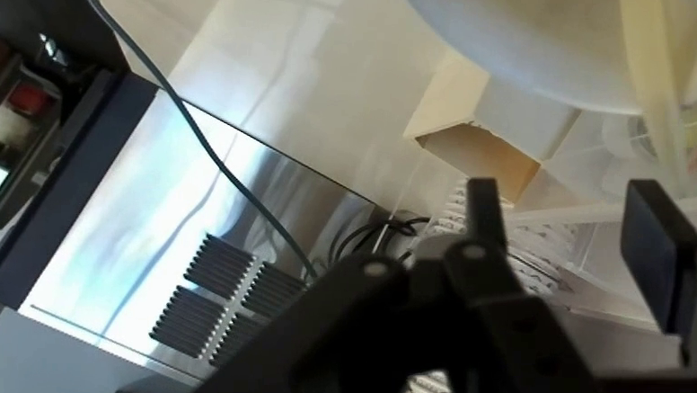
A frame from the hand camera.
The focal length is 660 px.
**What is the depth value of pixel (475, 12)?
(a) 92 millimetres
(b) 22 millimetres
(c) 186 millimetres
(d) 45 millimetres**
(c)

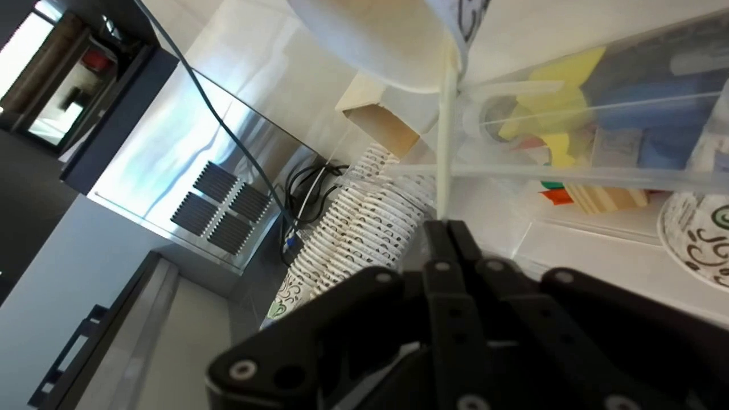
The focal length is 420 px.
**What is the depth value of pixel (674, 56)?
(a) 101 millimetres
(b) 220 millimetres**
(b)

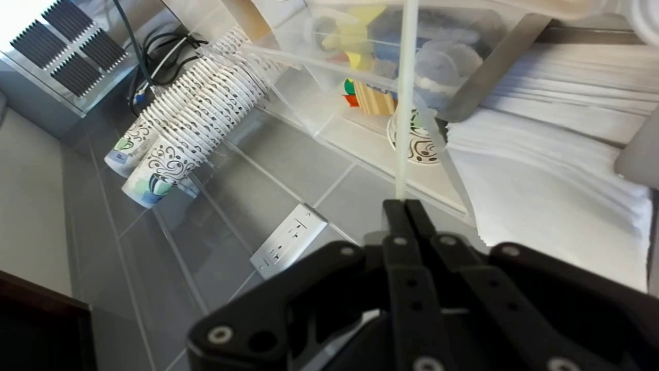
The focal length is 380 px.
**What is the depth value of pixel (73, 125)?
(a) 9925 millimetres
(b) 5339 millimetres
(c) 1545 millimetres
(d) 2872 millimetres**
(c)

